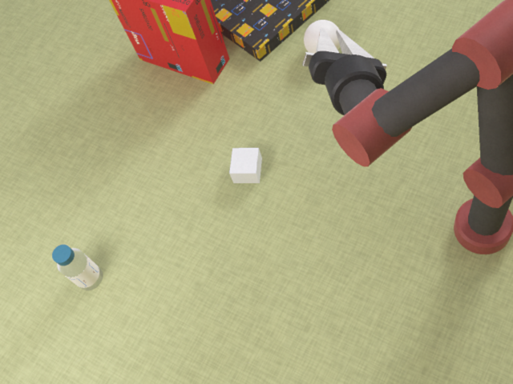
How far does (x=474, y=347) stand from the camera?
90.4 centimetres

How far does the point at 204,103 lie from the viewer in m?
1.183

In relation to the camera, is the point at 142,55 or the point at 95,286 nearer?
the point at 95,286

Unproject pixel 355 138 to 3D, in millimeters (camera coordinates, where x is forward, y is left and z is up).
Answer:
(718, -111, 60)

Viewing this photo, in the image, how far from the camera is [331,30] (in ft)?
3.709

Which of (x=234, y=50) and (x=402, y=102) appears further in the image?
(x=234, y=50)

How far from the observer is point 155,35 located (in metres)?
1.144

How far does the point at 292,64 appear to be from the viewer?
1.189 meters

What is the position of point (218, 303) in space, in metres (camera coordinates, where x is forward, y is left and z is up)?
(1.000, 0.059, -0.174)

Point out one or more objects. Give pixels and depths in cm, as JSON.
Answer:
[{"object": "bottle", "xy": [77, 267], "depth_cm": 98.1}]

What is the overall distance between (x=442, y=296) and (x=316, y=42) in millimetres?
489

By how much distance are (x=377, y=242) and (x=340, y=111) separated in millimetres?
270

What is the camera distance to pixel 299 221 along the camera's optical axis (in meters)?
1.041

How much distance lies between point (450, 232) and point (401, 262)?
0.089 metres

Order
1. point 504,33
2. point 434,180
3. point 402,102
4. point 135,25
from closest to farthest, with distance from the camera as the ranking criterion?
point 504,33
point 402,102
point 434,180
point 135,25

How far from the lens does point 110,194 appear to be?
3.698ft

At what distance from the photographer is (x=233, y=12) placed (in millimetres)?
1230

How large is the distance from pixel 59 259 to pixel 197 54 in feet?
1.403
